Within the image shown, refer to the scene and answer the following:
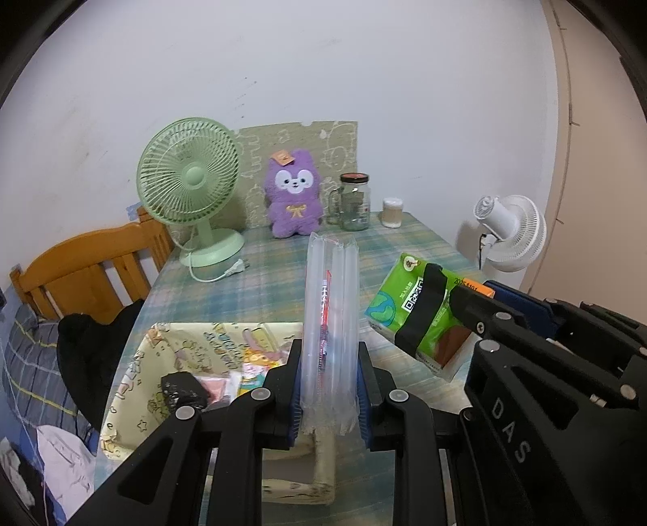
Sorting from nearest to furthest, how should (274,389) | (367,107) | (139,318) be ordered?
(274,389) < (139,318) < (367,107)

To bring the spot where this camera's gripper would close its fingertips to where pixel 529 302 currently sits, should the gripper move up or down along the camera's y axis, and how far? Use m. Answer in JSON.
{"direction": "up", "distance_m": 0.025}

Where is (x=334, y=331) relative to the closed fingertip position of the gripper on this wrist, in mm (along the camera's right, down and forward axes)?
(4, -13, -18)

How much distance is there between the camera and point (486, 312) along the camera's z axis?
9.7cm

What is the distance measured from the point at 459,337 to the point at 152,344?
283 mm

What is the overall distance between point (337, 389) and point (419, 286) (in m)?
0.09

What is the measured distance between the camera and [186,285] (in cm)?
46.3

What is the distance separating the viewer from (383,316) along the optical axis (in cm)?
15.9

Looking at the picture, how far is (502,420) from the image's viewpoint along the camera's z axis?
4.3cm

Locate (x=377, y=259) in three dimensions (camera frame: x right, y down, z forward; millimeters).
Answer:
(108, -51, 515)

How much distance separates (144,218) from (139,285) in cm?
24.3

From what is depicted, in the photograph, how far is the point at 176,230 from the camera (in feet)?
2.02

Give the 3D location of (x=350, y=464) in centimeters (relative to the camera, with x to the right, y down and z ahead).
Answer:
(2.4, 18.1, 20.1)

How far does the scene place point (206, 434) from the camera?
0.06 meters

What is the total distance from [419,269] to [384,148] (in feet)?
2.05

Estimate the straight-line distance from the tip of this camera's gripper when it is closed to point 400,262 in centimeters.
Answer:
7.9

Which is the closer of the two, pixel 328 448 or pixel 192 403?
pixel 328 448

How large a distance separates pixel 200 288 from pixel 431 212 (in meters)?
0.75

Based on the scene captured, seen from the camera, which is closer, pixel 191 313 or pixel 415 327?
pixel 415 327

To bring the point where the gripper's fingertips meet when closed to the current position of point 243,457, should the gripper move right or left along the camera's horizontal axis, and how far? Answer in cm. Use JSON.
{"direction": "left", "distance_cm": 2.1}

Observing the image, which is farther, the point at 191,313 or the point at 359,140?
the point at 359,140

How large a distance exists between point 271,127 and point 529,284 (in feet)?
4.78

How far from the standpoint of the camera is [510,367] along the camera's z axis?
0.05m

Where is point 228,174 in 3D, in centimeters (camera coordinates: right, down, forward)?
(-19.7, -21.9, 43.8)

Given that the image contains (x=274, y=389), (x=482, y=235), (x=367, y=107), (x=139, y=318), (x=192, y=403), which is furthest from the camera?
(x=482, y=235)

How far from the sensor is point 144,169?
0.32 meters

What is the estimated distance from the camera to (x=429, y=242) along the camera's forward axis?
0.57m
